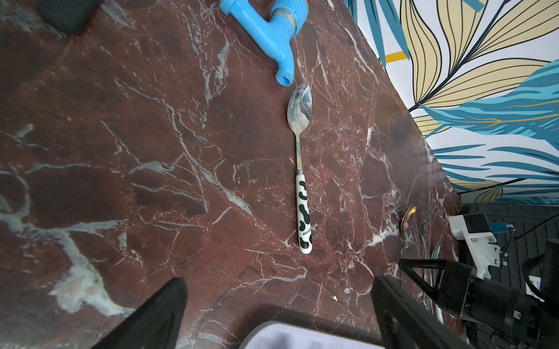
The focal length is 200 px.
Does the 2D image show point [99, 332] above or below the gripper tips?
below

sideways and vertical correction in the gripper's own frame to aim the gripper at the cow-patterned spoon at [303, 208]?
right by 2.8cm; down by 4.3cm

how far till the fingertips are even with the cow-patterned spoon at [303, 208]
11.7cm

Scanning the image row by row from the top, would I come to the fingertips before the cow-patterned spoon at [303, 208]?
no

